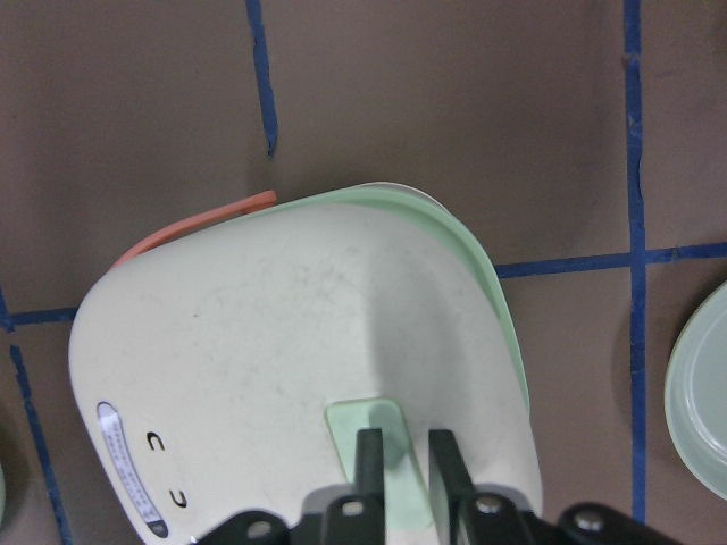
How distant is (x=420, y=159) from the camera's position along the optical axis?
36.6cm

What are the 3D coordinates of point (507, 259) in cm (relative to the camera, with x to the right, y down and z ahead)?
(9.8, -0.7, 37.5)

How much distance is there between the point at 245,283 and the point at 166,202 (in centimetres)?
22.9

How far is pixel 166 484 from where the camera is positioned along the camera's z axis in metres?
0.222

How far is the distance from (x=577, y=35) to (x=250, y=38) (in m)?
0.217

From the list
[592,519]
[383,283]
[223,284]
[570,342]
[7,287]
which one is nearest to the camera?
[592,519]

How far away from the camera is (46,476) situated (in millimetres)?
452

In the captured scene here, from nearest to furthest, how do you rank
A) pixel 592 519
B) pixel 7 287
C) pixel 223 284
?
1. pixel 592 519
2. pixel 223 284
3. pixel 7 287

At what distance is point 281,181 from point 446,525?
305 mm

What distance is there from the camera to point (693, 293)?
368 mm

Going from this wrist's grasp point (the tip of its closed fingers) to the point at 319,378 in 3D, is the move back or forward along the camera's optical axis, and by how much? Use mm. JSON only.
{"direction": "forward", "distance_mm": 26}

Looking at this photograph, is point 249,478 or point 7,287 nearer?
point 249,478

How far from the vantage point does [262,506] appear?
20.7 cm

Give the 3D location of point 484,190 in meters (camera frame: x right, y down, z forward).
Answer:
(0.080, -0.055, 0.366)

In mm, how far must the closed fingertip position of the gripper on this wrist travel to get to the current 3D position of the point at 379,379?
29

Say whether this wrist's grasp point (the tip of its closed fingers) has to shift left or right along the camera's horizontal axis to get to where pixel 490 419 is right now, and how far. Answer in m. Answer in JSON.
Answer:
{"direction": "right", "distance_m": 0.031}

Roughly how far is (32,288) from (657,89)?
0.480m

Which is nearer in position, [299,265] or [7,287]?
[299,265]

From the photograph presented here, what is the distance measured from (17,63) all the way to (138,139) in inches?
4.03

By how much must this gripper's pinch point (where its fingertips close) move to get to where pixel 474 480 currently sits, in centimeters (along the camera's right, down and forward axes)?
(2.5, 1.2, 2.0)

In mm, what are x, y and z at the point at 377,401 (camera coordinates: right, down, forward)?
(2, 45, 177)

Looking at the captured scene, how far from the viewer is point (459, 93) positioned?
1.161ft

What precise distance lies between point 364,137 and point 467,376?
22.9cm

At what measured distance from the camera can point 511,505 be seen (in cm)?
11.3

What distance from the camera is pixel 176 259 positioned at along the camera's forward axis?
21.0cm

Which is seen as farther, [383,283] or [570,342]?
[570,342]

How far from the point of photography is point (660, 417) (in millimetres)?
390
